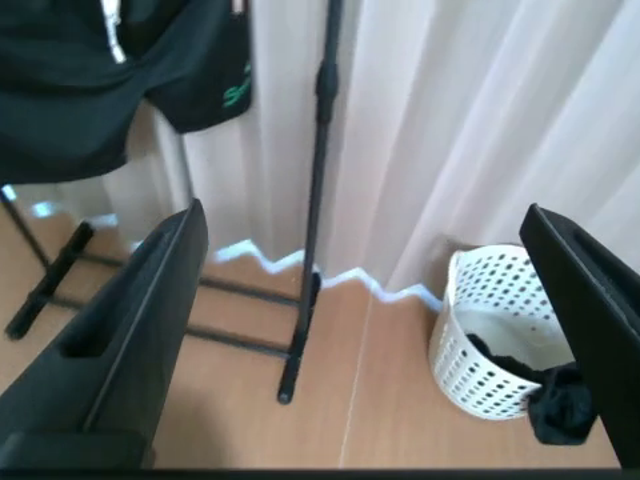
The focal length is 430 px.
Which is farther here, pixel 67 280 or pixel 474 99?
pixel 67 280

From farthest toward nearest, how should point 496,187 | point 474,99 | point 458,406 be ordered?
point 458,406 → point 496,187 → point 474,99

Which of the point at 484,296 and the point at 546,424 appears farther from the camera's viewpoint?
the point at 484,296

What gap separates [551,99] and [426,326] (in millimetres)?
793

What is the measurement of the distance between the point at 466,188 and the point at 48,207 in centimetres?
135.6

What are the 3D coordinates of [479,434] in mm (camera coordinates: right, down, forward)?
(437, 534, 1151)

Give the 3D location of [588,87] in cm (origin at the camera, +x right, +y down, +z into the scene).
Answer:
(46.0, -26.2, 71.1)

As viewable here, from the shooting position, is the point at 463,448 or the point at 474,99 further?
the point at 463,448

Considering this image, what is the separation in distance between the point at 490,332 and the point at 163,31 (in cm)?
118.2

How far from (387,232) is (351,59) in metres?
0.55

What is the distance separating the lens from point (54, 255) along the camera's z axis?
4.504 feet

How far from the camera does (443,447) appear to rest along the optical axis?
1.12m

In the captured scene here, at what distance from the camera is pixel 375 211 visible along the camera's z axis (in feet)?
3.87

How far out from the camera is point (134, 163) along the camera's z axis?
1.19 metres

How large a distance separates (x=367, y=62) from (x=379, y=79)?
0.05m

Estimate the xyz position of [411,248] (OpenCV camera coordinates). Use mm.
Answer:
(250, 25, 1169)

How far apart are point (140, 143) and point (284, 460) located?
90.3 centimetres

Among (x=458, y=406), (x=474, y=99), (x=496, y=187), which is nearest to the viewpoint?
(x=474, y=99)

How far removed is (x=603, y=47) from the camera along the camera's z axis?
25.75 inches

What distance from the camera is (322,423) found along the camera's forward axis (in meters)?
1.12

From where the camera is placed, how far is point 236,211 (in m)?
1.27

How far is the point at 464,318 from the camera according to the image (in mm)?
1331

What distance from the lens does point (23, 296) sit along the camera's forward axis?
4.155ft
